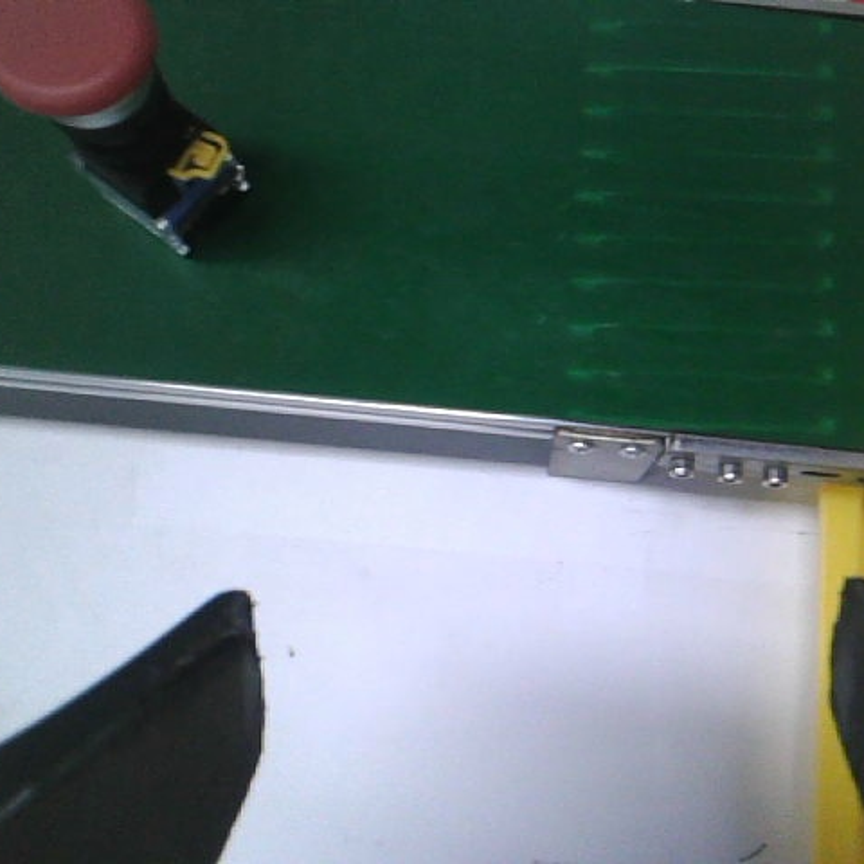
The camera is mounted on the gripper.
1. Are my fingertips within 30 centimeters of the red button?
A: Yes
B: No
A
